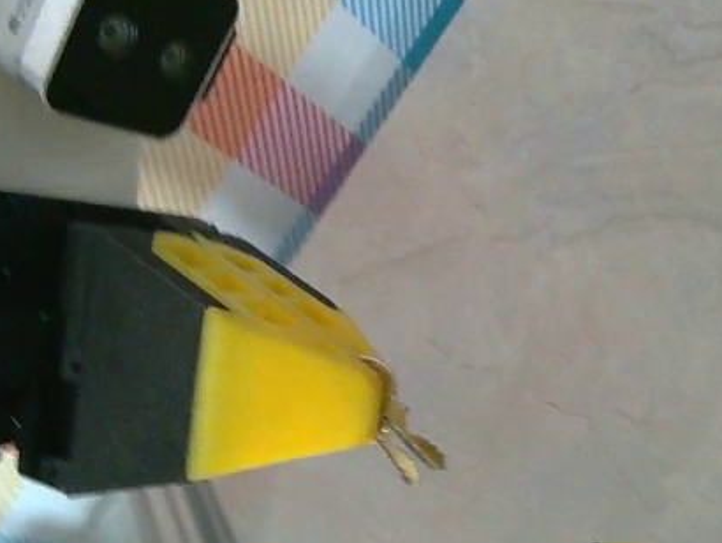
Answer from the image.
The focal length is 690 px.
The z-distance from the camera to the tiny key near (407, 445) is 6 in.
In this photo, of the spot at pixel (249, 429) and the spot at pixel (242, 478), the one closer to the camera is the spot at pixel (249, 429).
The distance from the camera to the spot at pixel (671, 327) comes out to 13 in.
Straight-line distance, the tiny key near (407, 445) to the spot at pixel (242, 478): 17 in.
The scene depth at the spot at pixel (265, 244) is 28 in.
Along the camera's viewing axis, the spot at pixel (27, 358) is 6 in out.
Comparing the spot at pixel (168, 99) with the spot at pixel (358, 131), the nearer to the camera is the spot at pixel (168, 99).
